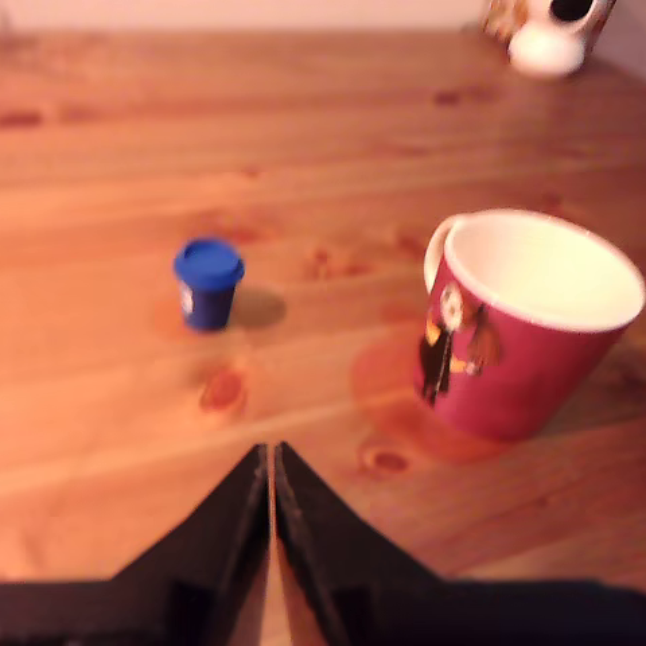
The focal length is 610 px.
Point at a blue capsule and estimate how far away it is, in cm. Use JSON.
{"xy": [209, 283], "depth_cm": 30.2}
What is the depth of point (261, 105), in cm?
56.3
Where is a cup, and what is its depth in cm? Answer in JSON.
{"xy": [532, 329], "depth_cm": 23.9}
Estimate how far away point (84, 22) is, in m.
0.654
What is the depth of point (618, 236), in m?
0.449
